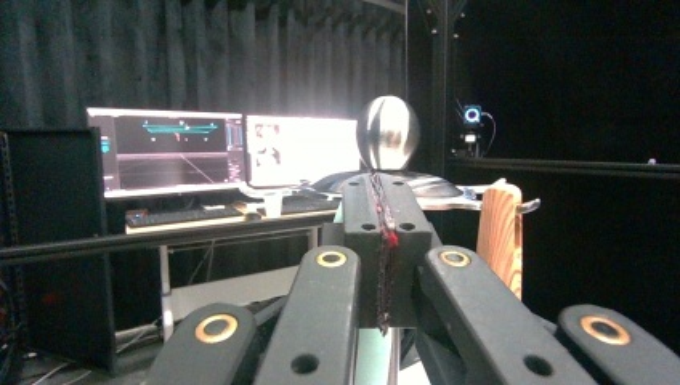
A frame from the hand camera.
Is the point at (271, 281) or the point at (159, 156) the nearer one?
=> The point at (159, 156)
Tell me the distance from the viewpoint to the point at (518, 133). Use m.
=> ~1.29 metres
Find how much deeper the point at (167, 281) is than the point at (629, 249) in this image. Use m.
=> ~0.46 metres
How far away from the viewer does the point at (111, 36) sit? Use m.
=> ~1.61 metres
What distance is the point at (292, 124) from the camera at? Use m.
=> ~1.69 metres
